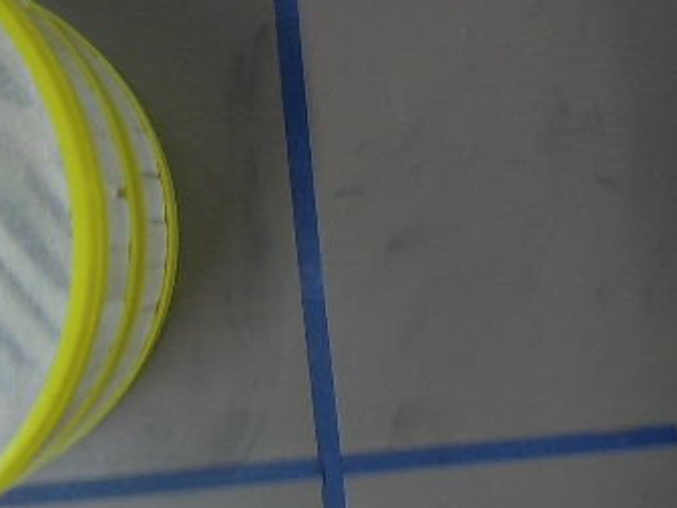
70 cm: is point column 121, row 304 farther than that from the camera? Yes or no?

No

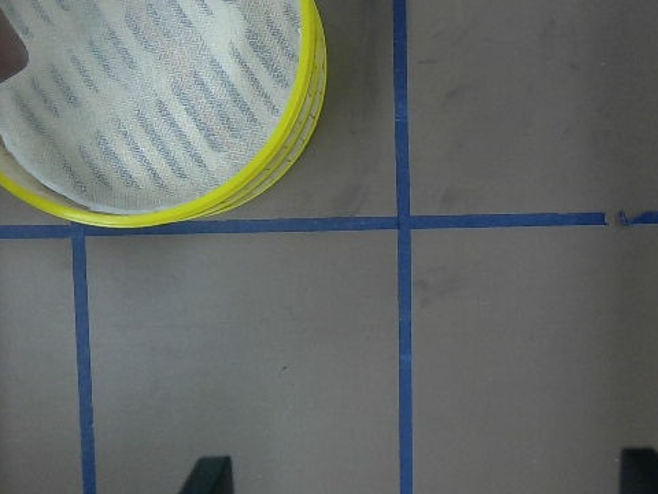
20 cm: is point column 230, row 177 farther than that from the camera? Yes or no?

Yes

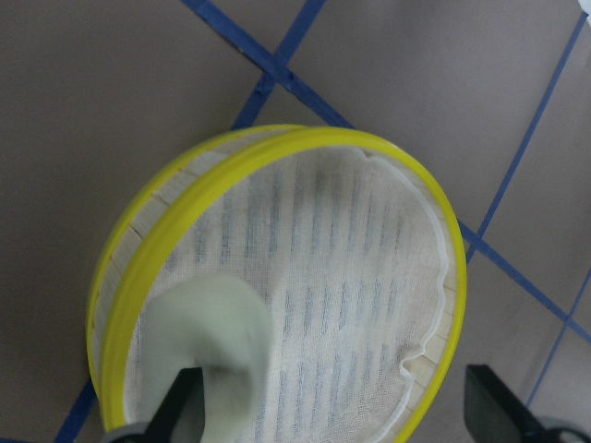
30 cm: is point column 54, row 66 farther than that from the camera? Yes or no?

No

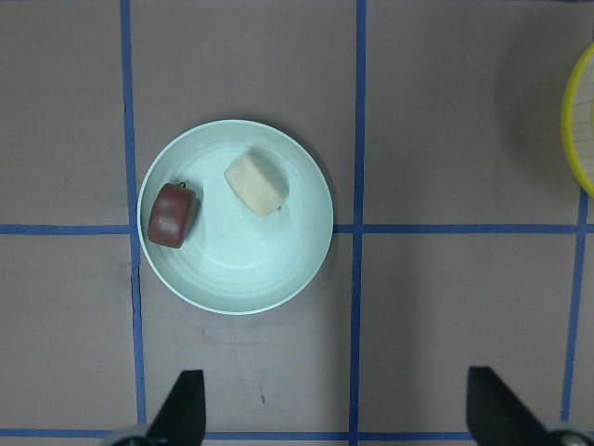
70 cm: is point column 277, row 275 farther than that from the camera? Yes or no?

No

